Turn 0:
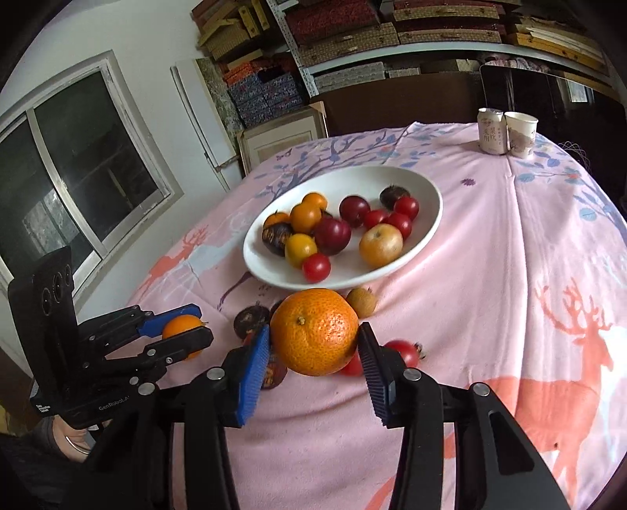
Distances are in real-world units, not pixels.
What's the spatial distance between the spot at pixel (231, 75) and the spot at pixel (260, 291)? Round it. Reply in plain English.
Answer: Between the spot at pixel (231, 75) and the spot at pixel (260, 291), the distance is 172 centimetres.
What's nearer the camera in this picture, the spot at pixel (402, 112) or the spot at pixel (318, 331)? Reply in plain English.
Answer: Weighing the spot at pixel (402, 112) against the spot at pixel (318, 331) for camera distance, the nearer is the spot at pixel (318, 331).
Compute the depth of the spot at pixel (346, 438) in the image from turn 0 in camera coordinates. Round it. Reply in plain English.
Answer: Looking through the camera, the spot at pixel (346, 438) in the image from turn 0 is about 14 centimetres away.
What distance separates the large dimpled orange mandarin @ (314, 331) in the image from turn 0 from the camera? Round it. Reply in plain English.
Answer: Relative to the camera, the large dimpled orange mandarin @ (314, 331) in the image from turn 0 sits at a depth of 11 centimetres.
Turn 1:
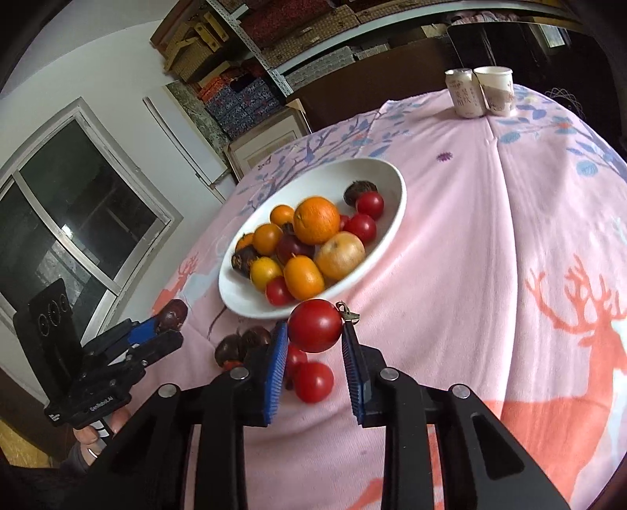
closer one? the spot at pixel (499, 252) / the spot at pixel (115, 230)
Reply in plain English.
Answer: For the spot at pixel (499, 252) versus the spot at pixel (115, 230), closer to the camera is the spot at pixel (499, 252).
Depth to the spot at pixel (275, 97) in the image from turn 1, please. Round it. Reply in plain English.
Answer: The distance from the camera to the spot at pixel (275, 97) in the image from turn 1 comes out to 118 centimetres.
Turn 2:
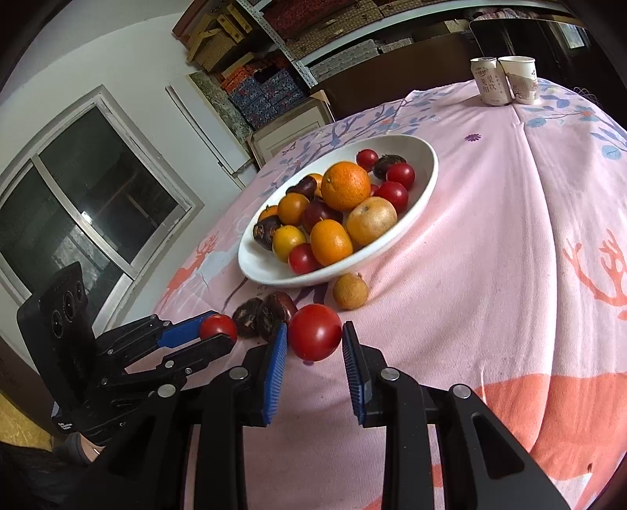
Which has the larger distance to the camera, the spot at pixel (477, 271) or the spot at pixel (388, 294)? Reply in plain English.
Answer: Of the two, the spot at pixel (477, 271) and the spot at pixel (388, 294), the farther is the spot at pixel (388, 294).
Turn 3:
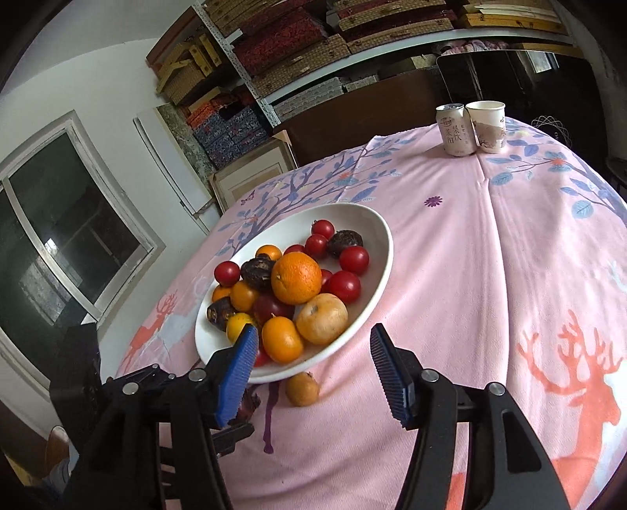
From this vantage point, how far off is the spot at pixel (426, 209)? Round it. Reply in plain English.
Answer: The camera sees the spot at pixel (426, 209) at a depth of 28 centimetres.
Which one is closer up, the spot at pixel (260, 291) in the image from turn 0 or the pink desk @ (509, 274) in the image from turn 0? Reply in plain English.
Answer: Of the spot at pixel (260, 291) in the image from turn 0 and the pink desk @ (509, 274) in the image from turn 0, the one in front from the camera's view is the pink desk @ (509, 274) in the image from turn 0.
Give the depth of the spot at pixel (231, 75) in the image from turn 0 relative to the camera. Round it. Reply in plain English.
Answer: Seen from the camera, the spot at pixel (231, 75) in the image from turn 0 lies at a depth of 121 centimetres.
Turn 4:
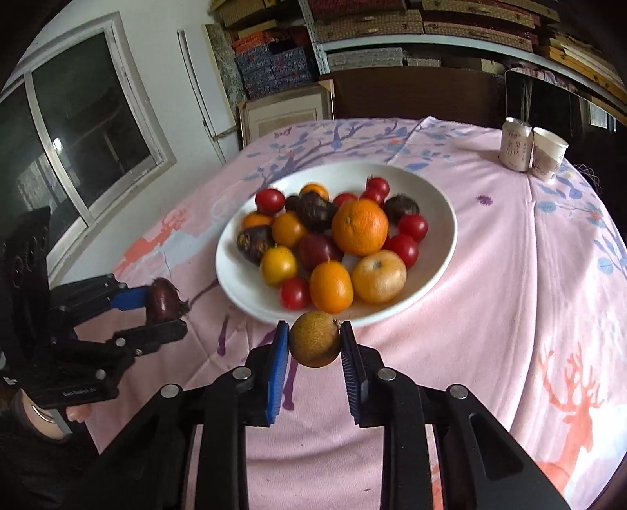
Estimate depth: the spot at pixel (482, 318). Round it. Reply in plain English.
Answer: In this image, the depth of the spot at pixel (482, 318) is roughly 16 centimetres.
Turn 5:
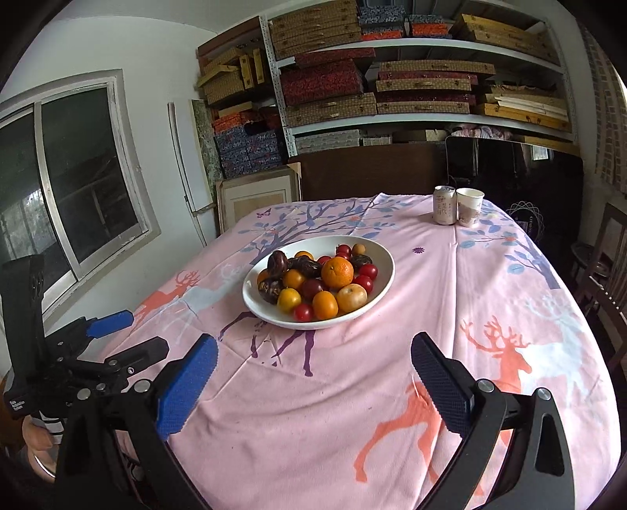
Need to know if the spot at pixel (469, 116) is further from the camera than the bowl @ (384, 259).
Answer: yes
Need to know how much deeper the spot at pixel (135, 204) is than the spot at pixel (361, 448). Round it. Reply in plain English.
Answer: Compared with the spot at pixel (361, 448), the spot at pixel (135, 204) is farther from the lens by 97 centimetres.
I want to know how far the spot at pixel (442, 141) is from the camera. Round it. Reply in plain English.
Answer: The distance from the camera to the spot at pixel (442, 141) is 108 centimetres.
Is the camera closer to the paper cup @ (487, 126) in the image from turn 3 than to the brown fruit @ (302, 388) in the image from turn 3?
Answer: no
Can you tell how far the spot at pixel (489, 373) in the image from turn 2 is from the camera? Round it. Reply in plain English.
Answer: From the look of it, the spot at pixel (489, 373) in the image from turn 2 is 9 centimetres from the camera.
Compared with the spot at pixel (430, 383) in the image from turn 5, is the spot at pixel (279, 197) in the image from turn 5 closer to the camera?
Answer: no
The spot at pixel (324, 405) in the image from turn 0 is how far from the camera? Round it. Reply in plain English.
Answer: The range from the camera to the spot at pixel (324, 405) in the image from turn 0 is 16 centimetres.
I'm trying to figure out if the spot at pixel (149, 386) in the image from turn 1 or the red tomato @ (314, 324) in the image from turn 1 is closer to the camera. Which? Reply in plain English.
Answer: For the spot at pixel (149, 386) in the image from turn 1 versus the red tomato @ (314, 324) in the image from turn 1, closer to the camera is the red tomato @ (314, 324) in the image from turn 1.
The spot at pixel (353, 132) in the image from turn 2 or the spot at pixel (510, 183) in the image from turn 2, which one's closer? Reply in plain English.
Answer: When the spot at pixel (510, 183) in the image from turn 2 and the spot at pixel (353, 132) in the image from turn 2 are compared by distance to the camera, the closer is the spot at pixel (510, 183) in the image from turn 2.
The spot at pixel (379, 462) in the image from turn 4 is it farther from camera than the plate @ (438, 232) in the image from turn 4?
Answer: no
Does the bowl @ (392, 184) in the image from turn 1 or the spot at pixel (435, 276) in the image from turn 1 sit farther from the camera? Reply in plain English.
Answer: Seen from the camera, of the bowl @ (392, 184) in the image from turn 1 and the spot at pixel (435, 276) in the image from turn 1 the further one is the bowl @ (392, 184) in the image from turn 1.
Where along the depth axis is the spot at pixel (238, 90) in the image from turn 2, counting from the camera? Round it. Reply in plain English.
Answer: The depth of the spot at pixel (238, 90) in the image from turn 2 is 128 centimetres.
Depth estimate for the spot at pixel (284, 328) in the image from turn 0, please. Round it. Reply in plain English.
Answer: The distance between the lens and the spot at pixel (284, 328) in the image from turn 0 is 12 centimetres.
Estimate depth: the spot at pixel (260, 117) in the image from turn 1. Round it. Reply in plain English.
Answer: From the look of it, the spot at pixel (260, 117) in the image from turn 1 is 132 centimetres from the camera.
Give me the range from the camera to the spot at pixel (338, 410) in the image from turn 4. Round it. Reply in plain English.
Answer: The picture puts the spot at pixel (338, 410) in the image from turn 4 at a depth of 15 centimetres.
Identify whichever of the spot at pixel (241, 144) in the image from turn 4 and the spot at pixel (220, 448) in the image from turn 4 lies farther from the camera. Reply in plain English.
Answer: Of the spot at pixel (241, 144) in the image from turn 4 and the spot at pixel (220, 448) in the image from turn 4, the one with the larger depth is the spot at pixel (241, 144) in the image from turn 4.
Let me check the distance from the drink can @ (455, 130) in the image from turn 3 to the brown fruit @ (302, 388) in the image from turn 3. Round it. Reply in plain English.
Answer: The segment joining the drink can @ (455, 130) in the image from turn 3 and the brown fruit @ (302, 388) in the image from turn 3 has a length of 43 centimetres.
